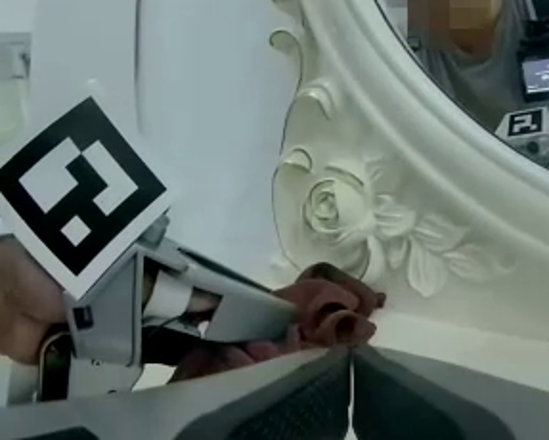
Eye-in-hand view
**Tell me how far it is between the spot at pixel (184, 293) and the spot at pixel (113, 207). Measure in cm.**
5.5 centimeters

**How far from the camera would you say the spot at pixel (364, 152) is in cm?**
20.9 centimeters

**How far away from the viewer does the spot at pixel (220, 180) sit in cm?**
45.4 centimeters

